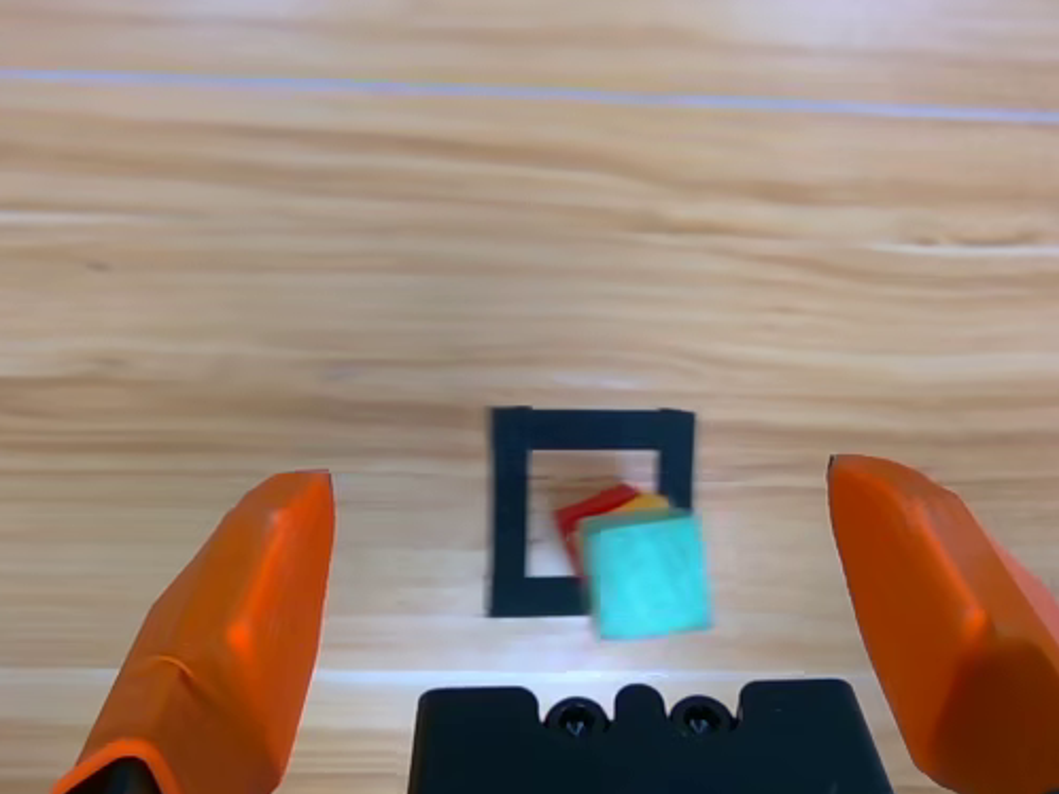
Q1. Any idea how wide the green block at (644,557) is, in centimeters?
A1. 4.6 centimeters.

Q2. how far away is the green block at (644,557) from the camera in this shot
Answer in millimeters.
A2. 324 millimeters.

